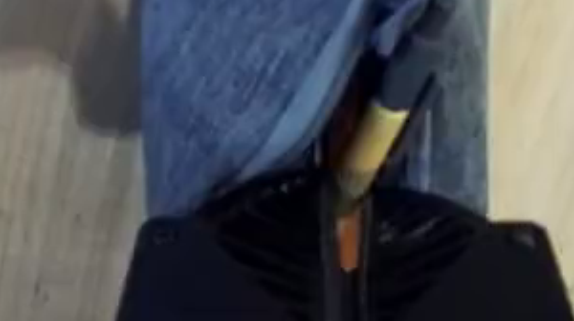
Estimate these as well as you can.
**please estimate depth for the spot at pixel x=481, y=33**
17.9 cm

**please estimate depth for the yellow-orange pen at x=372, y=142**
17.6 cm

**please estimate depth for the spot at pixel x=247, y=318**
13.6 cm

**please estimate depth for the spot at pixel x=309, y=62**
17.3 cm

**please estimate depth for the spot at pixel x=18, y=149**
22.4 cm

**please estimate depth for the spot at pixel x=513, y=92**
30.1 cm

